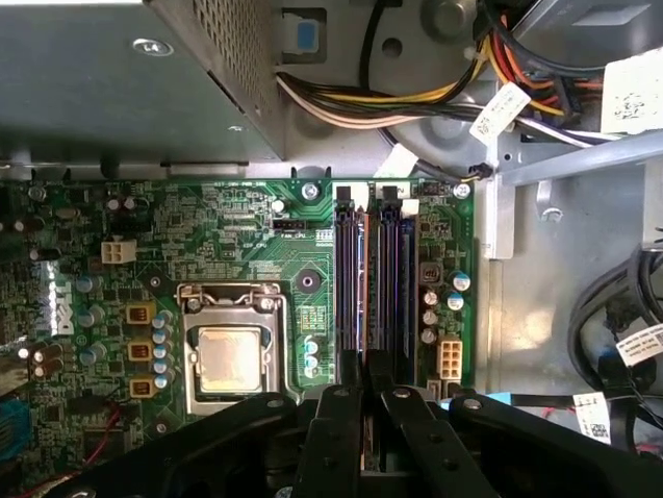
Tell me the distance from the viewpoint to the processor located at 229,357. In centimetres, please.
About 19.9 centimetres
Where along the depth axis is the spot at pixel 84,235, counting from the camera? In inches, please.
About 7.8 inches
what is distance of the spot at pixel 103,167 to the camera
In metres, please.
About 0.202 metres
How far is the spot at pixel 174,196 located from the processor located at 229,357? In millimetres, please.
About 82 millimetres
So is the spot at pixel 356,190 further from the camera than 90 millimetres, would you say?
Yes
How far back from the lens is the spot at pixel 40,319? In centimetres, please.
About 20.3 centimetres
